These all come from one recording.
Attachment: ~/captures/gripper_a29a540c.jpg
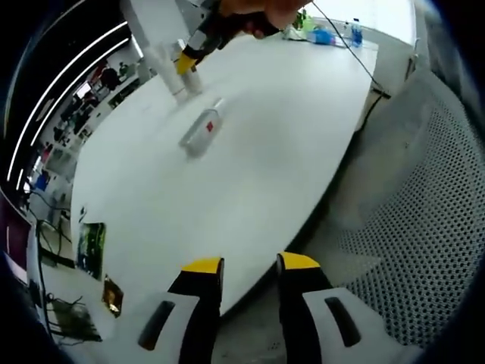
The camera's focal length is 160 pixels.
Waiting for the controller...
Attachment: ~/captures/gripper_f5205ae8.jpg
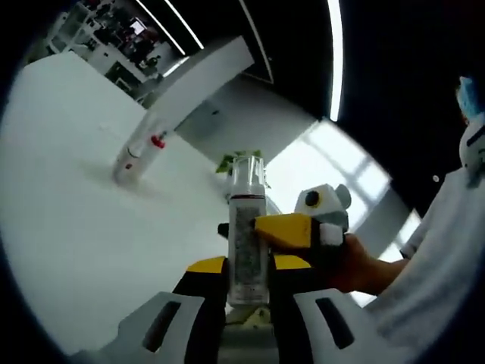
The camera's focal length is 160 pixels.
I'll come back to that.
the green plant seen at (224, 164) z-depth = 115.3 cm
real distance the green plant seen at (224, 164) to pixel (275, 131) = 188.4 cm
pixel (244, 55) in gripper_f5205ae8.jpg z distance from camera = 237.4 cm
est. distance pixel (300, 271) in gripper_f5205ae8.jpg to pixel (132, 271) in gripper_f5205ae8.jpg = 25.3 cm
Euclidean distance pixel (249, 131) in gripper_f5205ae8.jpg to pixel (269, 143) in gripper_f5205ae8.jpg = 46.0 cm
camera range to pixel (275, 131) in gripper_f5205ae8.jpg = 273.2 cm
